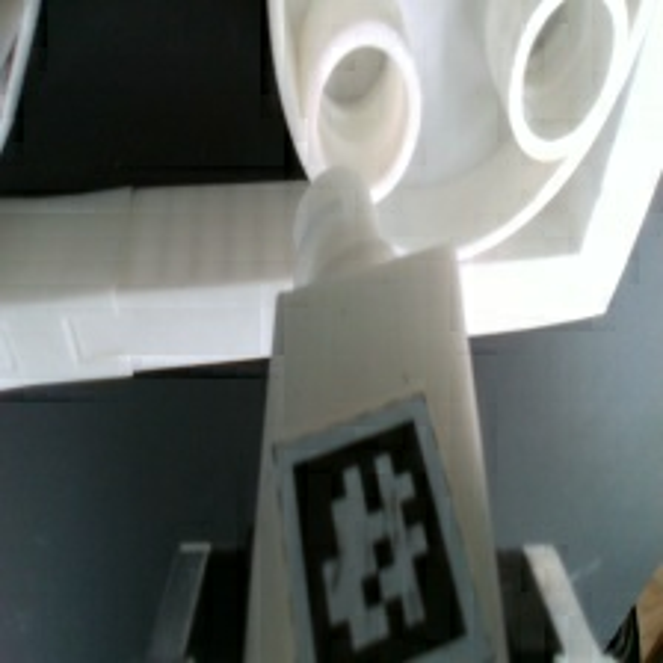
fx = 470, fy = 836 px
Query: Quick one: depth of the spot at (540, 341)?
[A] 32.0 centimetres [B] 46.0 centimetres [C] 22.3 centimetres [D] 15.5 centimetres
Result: C
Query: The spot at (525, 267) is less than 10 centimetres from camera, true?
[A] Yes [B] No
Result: B
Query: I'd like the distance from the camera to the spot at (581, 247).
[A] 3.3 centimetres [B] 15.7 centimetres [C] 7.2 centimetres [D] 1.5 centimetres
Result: B
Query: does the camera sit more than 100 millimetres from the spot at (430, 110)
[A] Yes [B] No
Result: A
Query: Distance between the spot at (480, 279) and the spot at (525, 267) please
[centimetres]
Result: 1.5 centimetres
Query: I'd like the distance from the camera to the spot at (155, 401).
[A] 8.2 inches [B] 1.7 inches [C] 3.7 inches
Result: A
